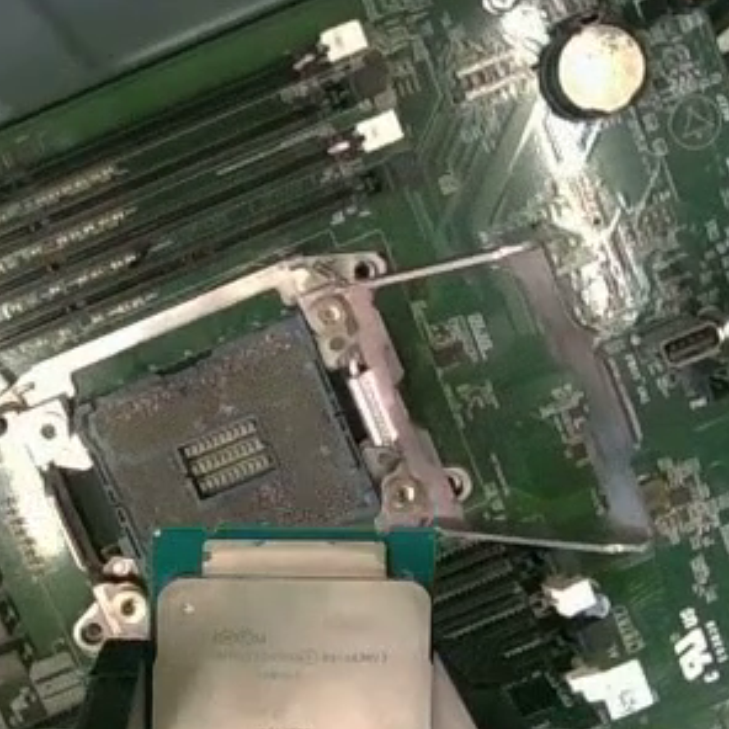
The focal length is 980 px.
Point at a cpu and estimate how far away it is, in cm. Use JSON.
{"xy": [291, 685], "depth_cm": 15.1}
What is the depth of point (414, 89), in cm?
22.7
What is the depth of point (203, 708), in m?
0.151
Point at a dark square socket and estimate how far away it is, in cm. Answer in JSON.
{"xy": [225, 437], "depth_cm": 23.2}
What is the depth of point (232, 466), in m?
0.233
